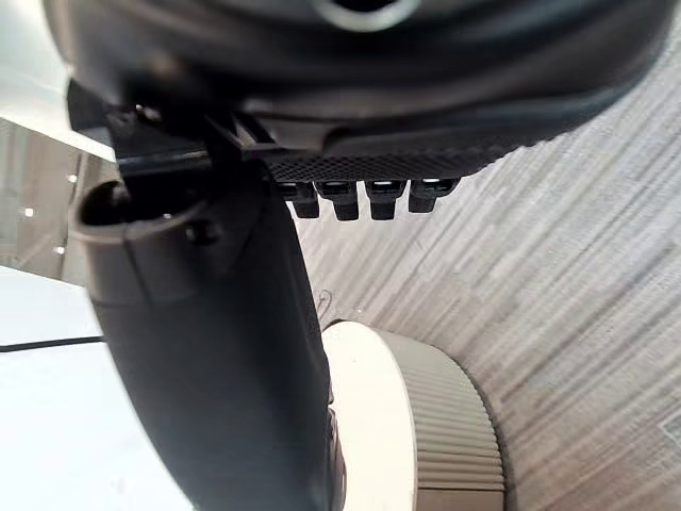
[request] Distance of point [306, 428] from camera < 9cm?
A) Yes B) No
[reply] A)
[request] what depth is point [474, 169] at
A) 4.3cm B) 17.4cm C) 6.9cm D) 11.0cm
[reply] C)
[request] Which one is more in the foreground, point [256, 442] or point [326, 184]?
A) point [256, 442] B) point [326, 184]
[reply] A)
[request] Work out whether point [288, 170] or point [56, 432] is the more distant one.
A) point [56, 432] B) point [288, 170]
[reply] A)
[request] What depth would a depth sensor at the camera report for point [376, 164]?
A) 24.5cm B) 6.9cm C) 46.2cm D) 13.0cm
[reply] B)
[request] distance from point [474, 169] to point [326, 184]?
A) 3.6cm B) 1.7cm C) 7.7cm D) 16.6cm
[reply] A)
